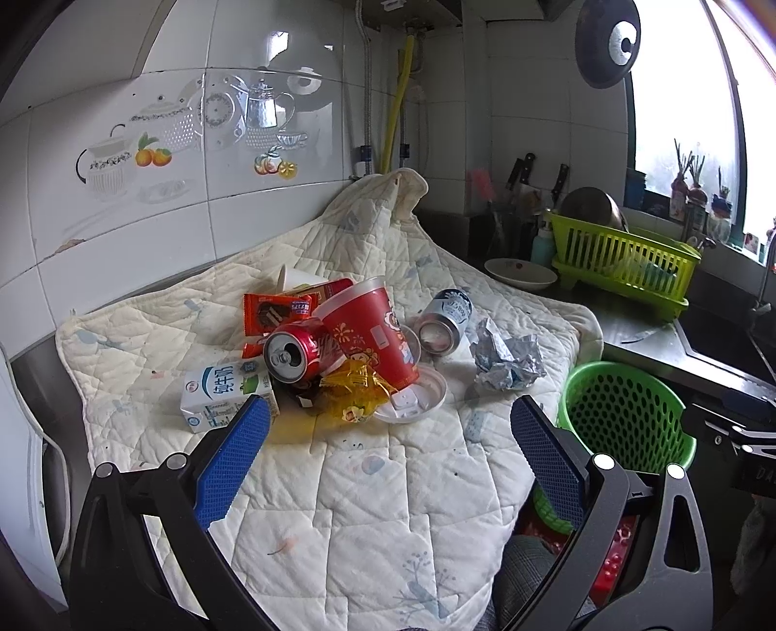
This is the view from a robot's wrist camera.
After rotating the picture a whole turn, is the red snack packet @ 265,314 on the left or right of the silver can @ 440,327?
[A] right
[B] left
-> [B] left
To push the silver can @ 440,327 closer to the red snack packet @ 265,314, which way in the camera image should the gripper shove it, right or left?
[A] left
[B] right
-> [A] left
